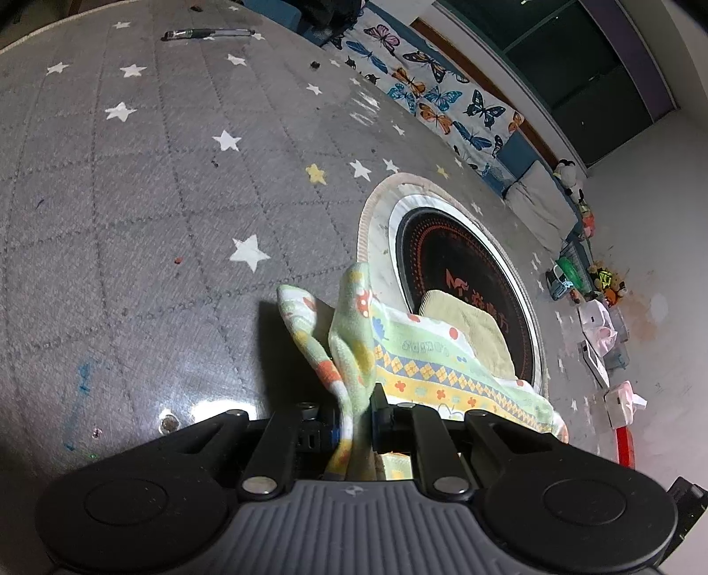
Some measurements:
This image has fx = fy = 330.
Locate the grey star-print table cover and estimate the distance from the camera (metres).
x=132, y=199, 0.14m
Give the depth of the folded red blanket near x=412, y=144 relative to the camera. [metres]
Not in view.
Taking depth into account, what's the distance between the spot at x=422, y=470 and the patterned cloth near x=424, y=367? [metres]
0.13m.
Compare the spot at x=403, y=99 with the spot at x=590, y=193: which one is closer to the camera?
The spot at x=403, y=99.
